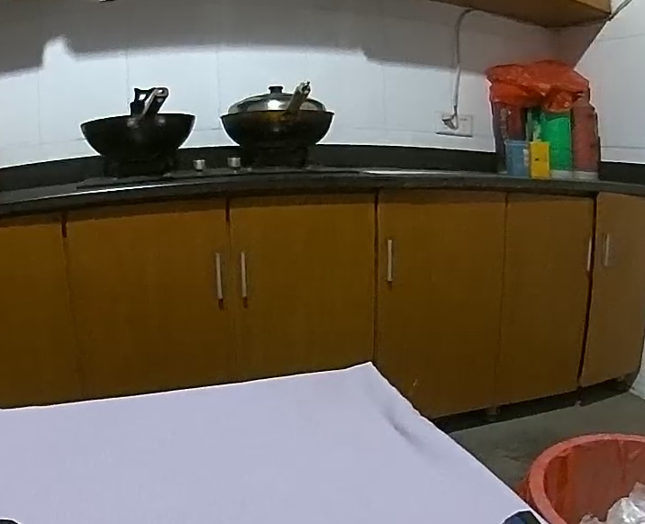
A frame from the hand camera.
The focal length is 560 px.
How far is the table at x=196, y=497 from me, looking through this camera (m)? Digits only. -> 0.45
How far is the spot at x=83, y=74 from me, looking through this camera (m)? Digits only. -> 1.62
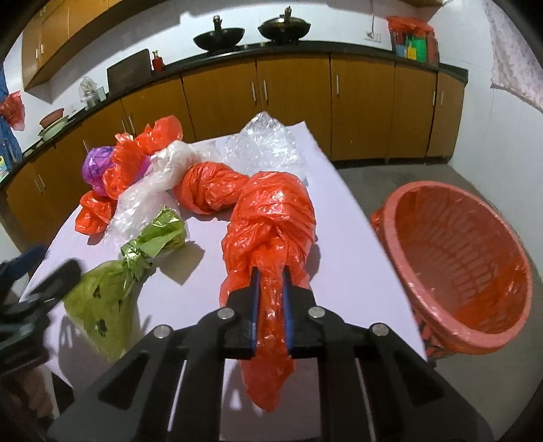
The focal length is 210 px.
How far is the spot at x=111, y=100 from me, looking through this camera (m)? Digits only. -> 0.77
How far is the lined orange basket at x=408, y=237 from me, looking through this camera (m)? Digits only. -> 0.31
